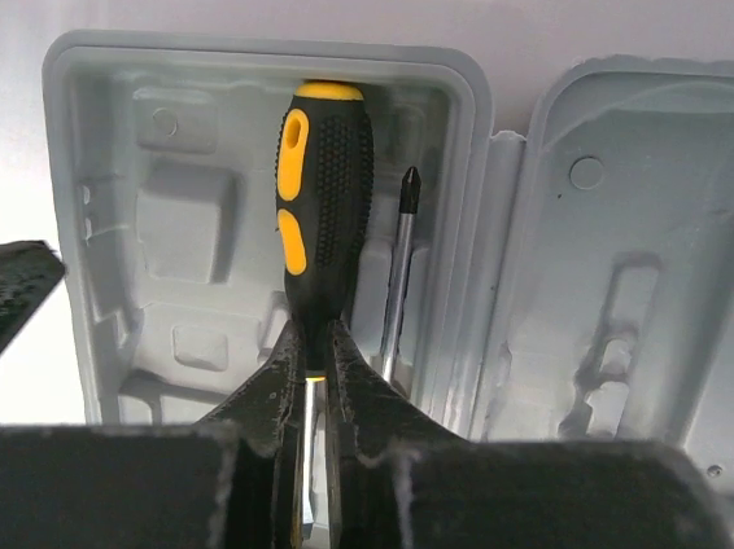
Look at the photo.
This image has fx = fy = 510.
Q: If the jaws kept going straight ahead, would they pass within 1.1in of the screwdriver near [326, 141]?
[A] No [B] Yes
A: A
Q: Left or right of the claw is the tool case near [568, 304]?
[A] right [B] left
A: A
